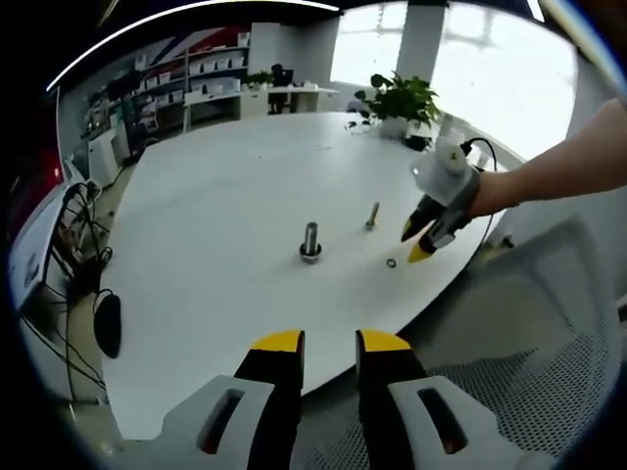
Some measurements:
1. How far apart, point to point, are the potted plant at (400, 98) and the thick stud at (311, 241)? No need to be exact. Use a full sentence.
Going straight from the potted plant at (400, 98) to the thick stud at (311, 241) covers 89 centimetres.
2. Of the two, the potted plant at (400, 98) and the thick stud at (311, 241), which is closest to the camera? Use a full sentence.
Of the potted plant at (400, 98) and the thick stud at (311, 241), the camera is closer to the thick stud.
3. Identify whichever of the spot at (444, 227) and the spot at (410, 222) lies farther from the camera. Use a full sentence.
Ranking the spot at (444, 227) and the spot at (410, 222) by depth, the farther comes out as the spot at (410, 222).
